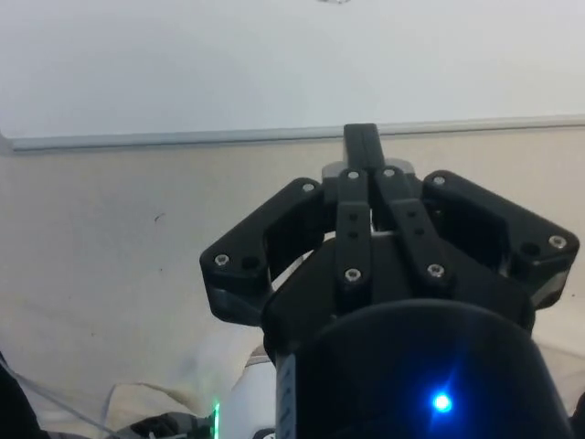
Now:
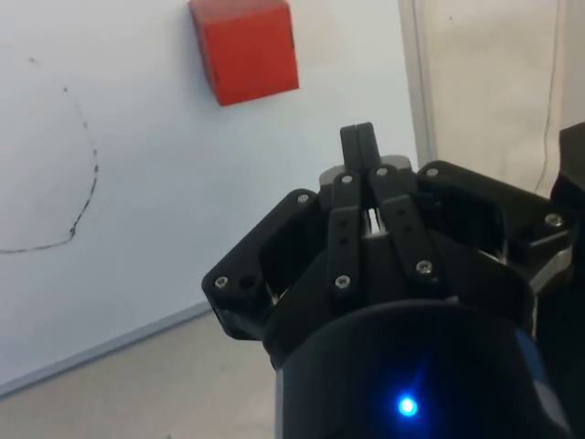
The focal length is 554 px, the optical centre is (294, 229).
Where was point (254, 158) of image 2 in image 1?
out of view
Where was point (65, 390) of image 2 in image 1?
[249, 163]
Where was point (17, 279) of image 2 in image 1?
[278, 25]
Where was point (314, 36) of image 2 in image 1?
out of view
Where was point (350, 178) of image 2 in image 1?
moved
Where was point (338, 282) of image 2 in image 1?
moved
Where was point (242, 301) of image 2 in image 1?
moved
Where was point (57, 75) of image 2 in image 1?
out of view
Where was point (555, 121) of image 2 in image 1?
out of view
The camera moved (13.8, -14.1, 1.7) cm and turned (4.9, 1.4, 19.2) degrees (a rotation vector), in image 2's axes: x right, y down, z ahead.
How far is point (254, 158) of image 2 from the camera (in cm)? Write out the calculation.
Match in image 1: out of view, so can't triangulate
Depth ≈ 40.9 cm
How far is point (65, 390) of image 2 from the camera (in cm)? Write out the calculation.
Match in image 1: (249, 163)
Lens distortion: small
Corrected for the turn = (249, 163) rotated by (-4.9, -1.4, -19.2) degrees = (225, 230)
Parallax in x = 225 - 65 = 160 px
Pixels from centre = 225 - 294 = -69 px
Depth = (focal length · move right - pixels from centre · move ahead) / parallax = (554 · 13.8 - (-69) · 1.7) / 160 = (7645.2 - (-117.3)) / 160 = 7762.5 / 160 = 48.5 cm
